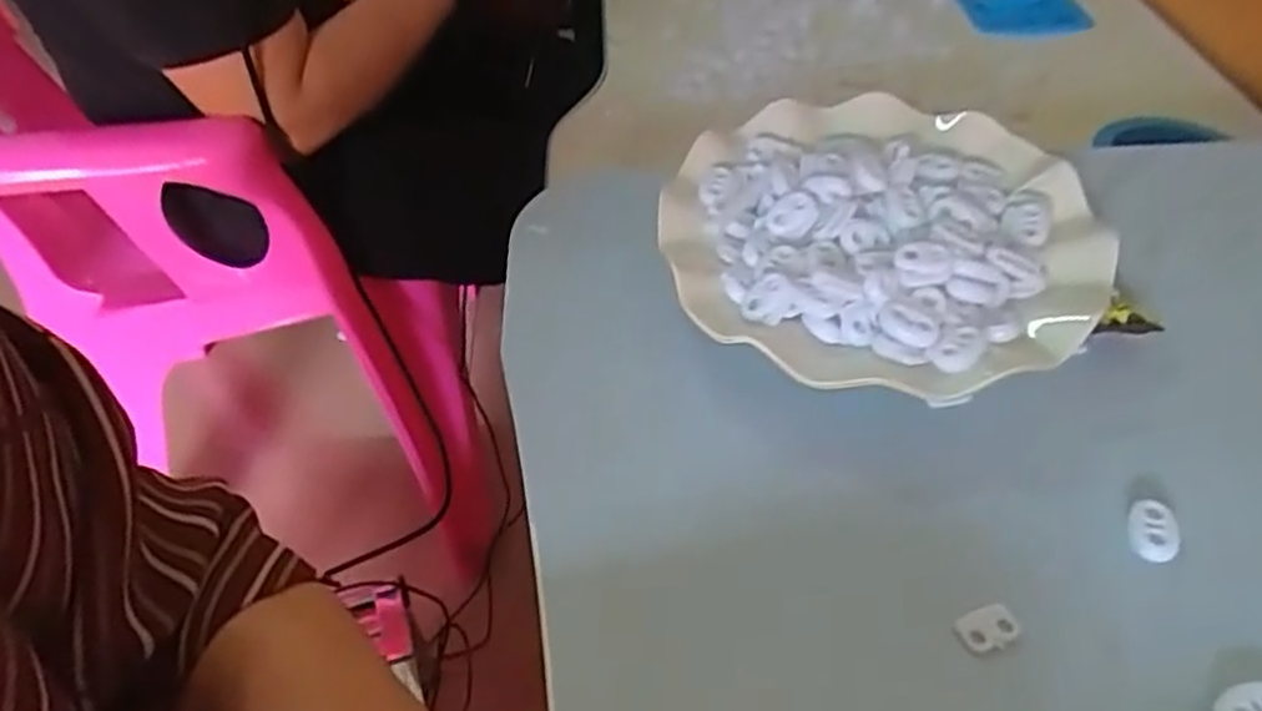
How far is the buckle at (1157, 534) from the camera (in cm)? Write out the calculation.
Endpoints: (1154, 499), (1154, 563)
Actual size: about 2.1 cm
Apparent size = 563 - 499 = 64 px
Focal length: about 880 px
Depth = focal length * actual size / apparent size = 880 * 2.1 / 64 = 28.9 cm
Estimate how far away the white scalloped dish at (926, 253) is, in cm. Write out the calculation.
Endpoints: (657, 212), (1116, 280)
Actual size: about 19.2 cm
Apparent size = sqrt((1116 - 657)^2 + (280 - 212)^2) = 464 px
Depth = focal length * actual size / apparent size = 880 * 19.2 / 464 = 36.4 cm
